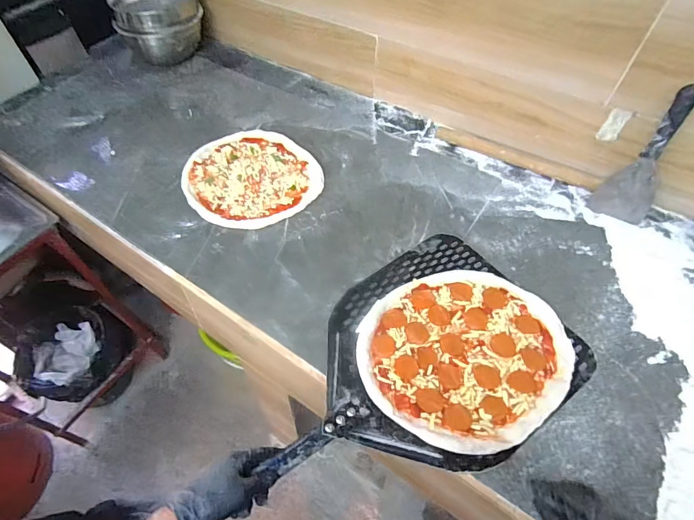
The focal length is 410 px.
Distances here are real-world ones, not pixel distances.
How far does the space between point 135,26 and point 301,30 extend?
18.83 inches

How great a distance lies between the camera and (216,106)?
1078 mm

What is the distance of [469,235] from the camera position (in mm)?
855

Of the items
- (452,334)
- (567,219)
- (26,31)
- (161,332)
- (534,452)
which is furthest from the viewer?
(161,332)

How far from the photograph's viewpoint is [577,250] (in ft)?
2.754

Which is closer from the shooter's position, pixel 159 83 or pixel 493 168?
pixel 493 168

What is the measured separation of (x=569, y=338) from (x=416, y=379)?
0.879 ft

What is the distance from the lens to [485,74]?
904 mm

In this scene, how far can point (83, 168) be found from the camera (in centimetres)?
94.0

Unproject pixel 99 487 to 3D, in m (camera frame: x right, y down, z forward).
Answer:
(-0.879, 0.804, 1.344)

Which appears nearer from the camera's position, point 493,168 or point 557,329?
point 557,329

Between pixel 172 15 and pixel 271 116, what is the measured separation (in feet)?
1.528

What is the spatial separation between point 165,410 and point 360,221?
1.213 metres

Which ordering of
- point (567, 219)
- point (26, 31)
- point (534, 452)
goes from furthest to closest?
point (26, 31) → point (567, 219) → point (534, 452)

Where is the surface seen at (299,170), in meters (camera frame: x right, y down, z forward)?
(-0.114, -0.206, 0.935)

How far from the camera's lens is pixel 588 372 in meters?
0.689

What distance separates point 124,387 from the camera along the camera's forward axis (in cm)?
148.3

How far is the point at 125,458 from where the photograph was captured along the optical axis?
143.3 centimetres

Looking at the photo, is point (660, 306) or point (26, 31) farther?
point (26, 31)

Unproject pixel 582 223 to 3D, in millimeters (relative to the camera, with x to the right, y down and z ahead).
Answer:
(466, -74, 884)

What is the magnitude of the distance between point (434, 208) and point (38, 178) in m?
0.940

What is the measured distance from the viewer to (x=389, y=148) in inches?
39.42

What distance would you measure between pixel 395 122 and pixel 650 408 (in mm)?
769
